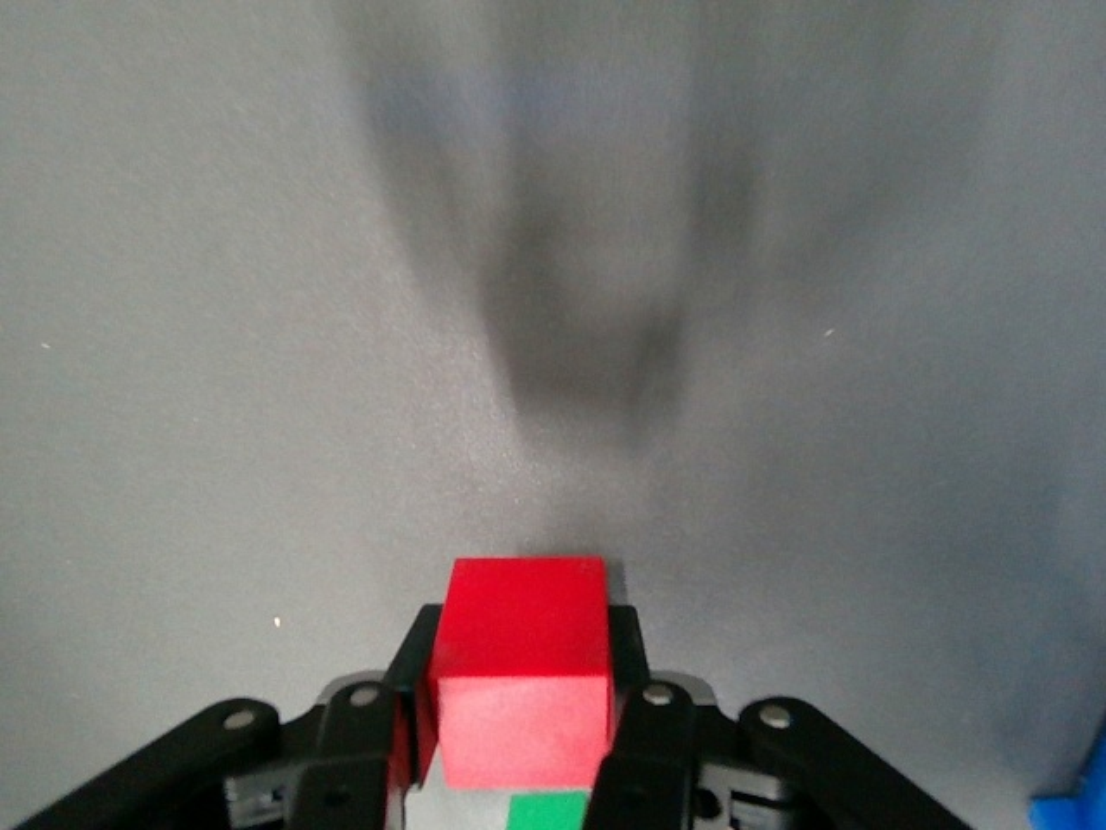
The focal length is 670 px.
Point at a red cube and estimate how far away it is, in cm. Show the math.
Pixel: (521, 664)
Edges: (521, 559), (521, 787)
Size in the image = 787 - 559 = 228 px
True size ≈ 4.6 cm
Distance from the camera = focal length · true size / size in the image = 670 · 4.6 / 228 = 13.5 cm
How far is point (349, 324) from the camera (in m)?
0.18
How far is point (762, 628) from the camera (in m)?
0.24
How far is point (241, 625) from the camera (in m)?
0.24
